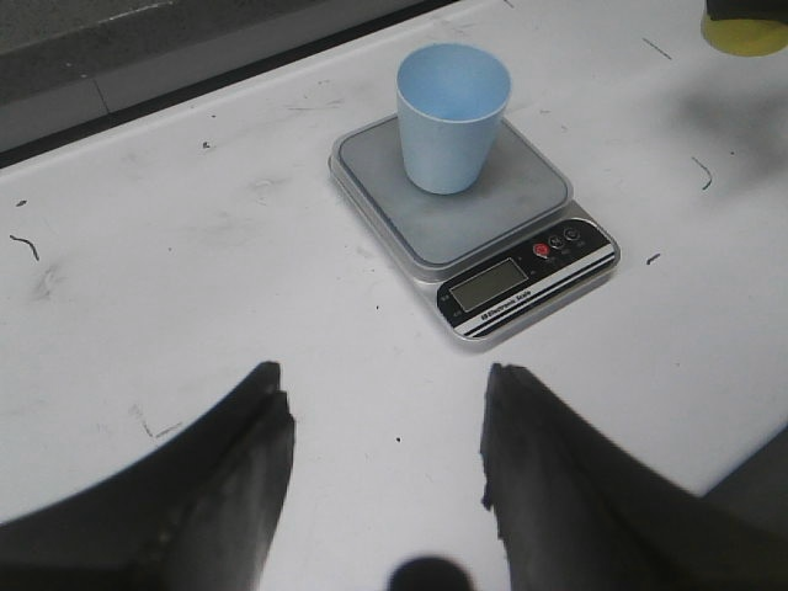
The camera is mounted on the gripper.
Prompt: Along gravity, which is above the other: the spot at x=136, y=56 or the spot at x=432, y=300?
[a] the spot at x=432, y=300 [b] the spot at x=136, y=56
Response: [b]

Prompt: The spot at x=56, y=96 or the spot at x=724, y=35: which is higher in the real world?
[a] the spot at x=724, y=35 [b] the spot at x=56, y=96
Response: [a]

